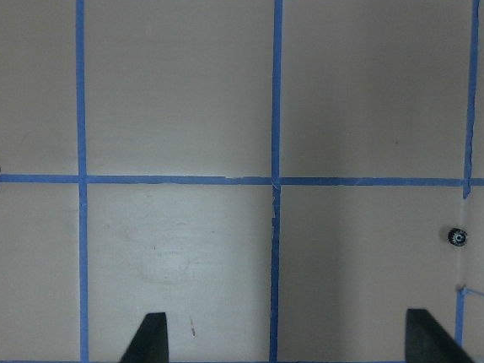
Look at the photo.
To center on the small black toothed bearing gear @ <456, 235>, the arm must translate right.
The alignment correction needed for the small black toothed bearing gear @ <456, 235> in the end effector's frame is 9.5 inches right and 2.0 inches down.
